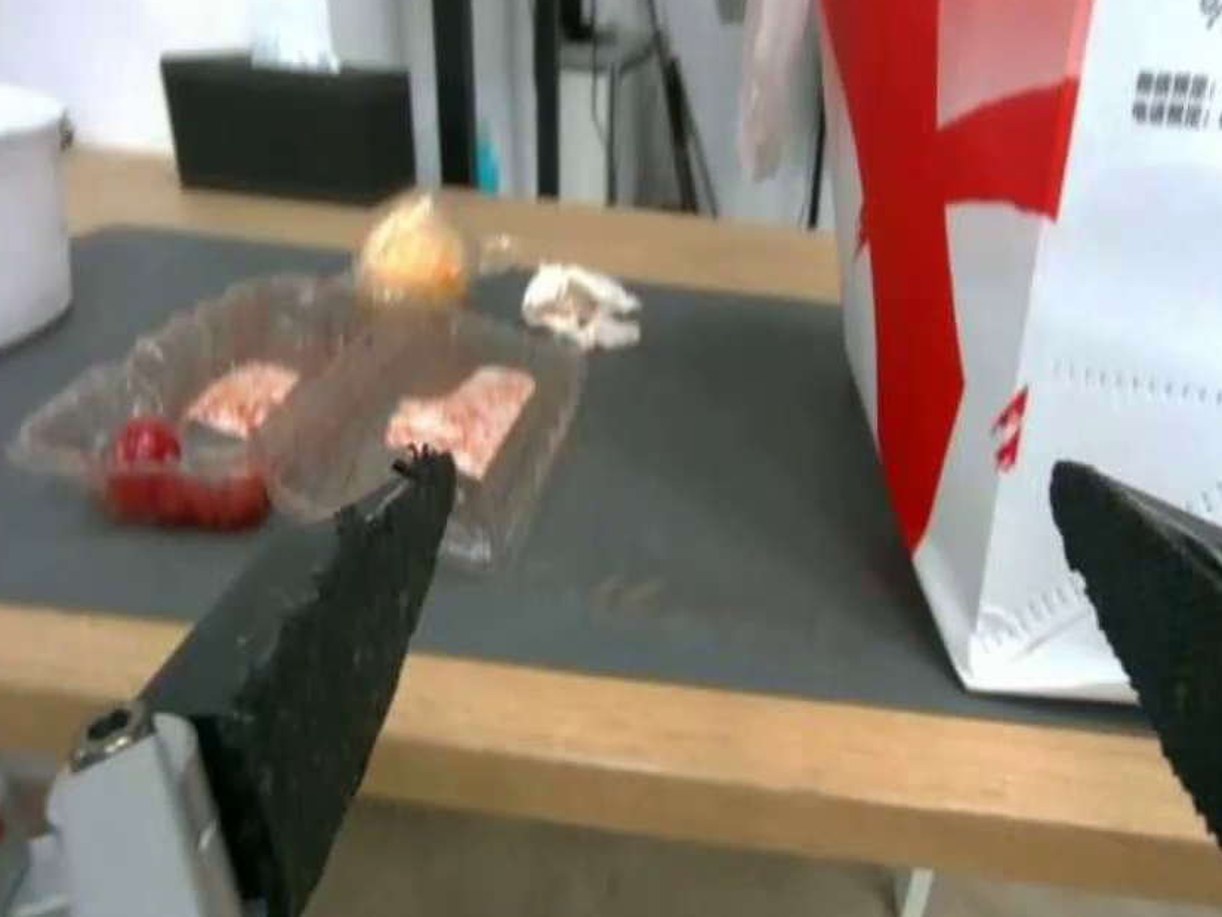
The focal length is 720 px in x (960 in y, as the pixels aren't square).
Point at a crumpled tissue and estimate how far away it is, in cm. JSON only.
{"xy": [579, 305], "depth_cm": 52.4}
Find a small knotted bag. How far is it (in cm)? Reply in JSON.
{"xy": [413, 253], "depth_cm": 49.8}
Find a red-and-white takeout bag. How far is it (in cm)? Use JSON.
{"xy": [1111, 287], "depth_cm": 22.9}
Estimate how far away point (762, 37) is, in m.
0.293
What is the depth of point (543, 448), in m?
0.385
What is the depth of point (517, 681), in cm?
26.6
